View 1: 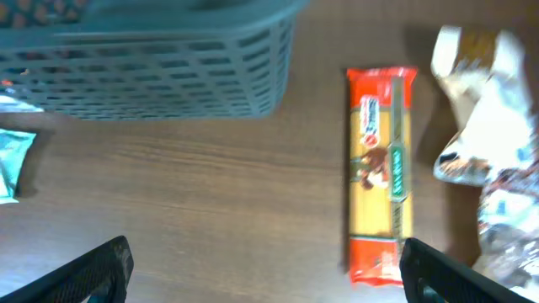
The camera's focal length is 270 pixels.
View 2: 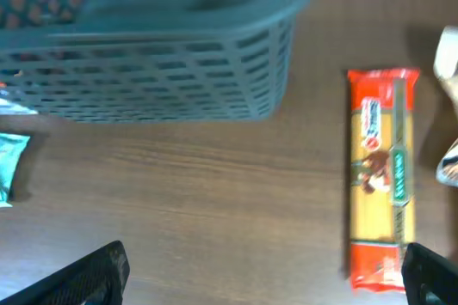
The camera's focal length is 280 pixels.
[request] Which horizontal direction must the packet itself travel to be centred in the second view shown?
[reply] Left.
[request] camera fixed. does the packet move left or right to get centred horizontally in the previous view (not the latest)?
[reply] Left.
